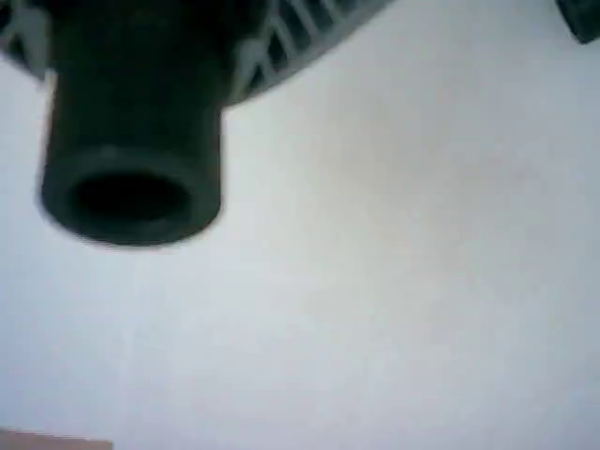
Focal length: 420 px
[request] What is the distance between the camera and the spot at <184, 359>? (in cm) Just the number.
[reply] 25.3
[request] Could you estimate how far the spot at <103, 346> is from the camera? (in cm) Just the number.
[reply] 25.6
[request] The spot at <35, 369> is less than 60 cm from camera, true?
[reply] yes
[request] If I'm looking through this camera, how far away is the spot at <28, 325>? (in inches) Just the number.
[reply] 10.1
